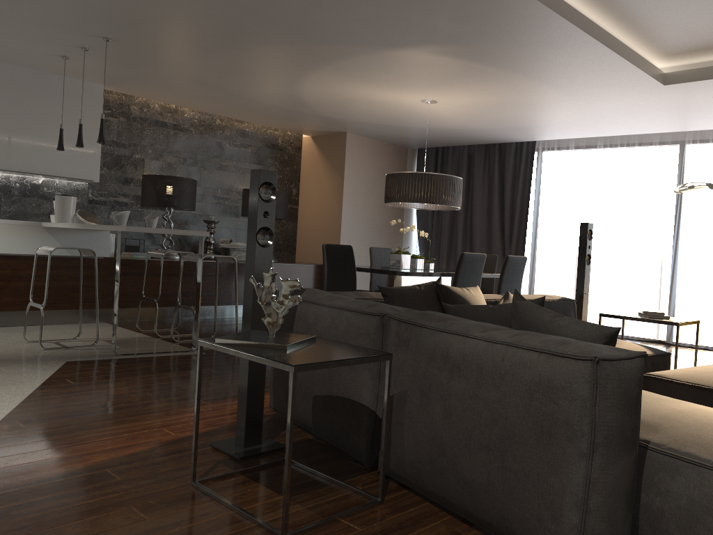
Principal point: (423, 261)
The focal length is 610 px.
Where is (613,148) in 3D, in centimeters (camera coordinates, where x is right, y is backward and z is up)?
(244, -790, 145)

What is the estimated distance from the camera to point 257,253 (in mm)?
2738

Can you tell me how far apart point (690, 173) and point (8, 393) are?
7.06 m

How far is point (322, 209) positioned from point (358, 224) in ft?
1.81

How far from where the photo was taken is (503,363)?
200cm

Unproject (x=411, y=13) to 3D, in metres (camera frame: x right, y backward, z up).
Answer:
(-0.08, -4.02, 1.62)

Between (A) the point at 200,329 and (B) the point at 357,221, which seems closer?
(A) the point at 200,329

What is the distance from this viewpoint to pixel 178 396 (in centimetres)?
362

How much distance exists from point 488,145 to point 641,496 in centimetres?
735

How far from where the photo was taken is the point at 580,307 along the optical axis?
5013 millimetres

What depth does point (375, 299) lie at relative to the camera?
11.7ft

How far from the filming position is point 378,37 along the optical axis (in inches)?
178

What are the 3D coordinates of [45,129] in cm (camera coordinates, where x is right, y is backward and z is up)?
(-379, -614, 132)

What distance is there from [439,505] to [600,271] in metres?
6.21

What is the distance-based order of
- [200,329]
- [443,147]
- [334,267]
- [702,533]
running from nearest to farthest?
[702,533] < [334,267] < [200,329] < [443,147]

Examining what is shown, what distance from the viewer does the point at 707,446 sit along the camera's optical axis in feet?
6.19

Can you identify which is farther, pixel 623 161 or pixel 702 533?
pixel 623 161

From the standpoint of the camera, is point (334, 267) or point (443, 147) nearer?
point (334, 267)

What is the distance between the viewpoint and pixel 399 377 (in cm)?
241

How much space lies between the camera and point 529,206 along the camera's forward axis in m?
8.65

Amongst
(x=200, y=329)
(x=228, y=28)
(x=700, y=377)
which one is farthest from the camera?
(x=200, y=329)

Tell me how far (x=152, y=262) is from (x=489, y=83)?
4.06 metres

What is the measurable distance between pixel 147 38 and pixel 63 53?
1.15 metres
